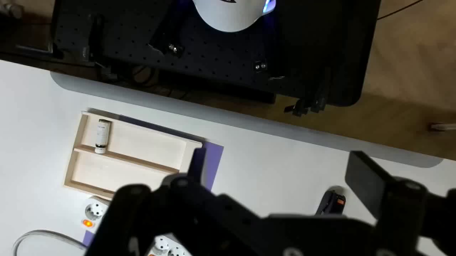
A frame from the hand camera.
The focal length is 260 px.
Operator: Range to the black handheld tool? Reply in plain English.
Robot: The black handheld tool lies at roughly 60.1 cm from the camera.
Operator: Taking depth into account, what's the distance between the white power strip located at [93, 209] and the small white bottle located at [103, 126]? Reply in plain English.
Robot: The direct distance between the white power strip located at [93, 209] and the small white bottle located at [103, 126] works out to 19.7 cm.
